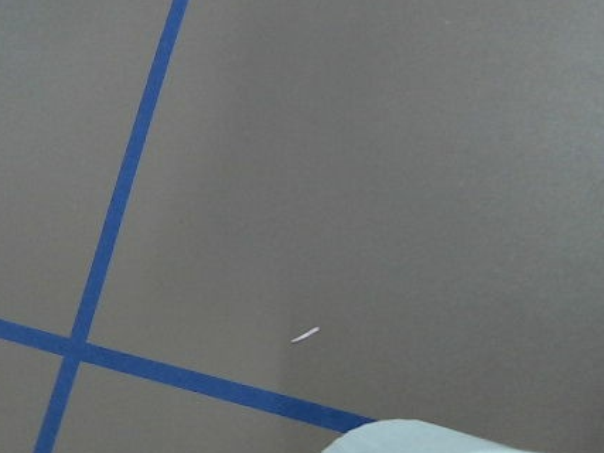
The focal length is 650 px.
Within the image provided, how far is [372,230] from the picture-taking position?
337 mm

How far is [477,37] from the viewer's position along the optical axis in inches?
14.21

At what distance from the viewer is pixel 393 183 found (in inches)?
13.49

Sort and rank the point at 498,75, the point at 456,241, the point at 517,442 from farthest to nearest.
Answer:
1. the point at 498,75
2. the point at 456,241
3. the point at 517,442

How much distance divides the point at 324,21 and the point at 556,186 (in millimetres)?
154

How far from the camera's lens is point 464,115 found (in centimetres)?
34.8

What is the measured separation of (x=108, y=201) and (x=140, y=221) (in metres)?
0.024

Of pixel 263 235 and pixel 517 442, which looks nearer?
pixel 517 442

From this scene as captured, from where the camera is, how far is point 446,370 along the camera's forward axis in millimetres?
311

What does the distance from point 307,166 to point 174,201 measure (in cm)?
7.5

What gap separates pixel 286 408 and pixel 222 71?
19.2 cm

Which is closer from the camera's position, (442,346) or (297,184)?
(442,346)

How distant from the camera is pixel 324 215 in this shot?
1.123 feet

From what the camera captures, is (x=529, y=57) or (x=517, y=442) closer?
(x=517, y=442)

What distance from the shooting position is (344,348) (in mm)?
320

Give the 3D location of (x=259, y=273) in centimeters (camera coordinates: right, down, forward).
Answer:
(-2.2, 2.5, 33.8)

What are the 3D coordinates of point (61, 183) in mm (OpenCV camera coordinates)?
(-139, -25, 371)

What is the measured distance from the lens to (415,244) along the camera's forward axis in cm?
33.1

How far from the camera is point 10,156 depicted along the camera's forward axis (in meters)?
0.381

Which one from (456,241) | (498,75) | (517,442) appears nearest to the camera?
(517,442)

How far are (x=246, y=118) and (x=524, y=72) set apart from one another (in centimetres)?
14.7

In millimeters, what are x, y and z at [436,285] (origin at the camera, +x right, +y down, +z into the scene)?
(65, 29, 324)

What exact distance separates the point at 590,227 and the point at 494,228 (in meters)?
0.043
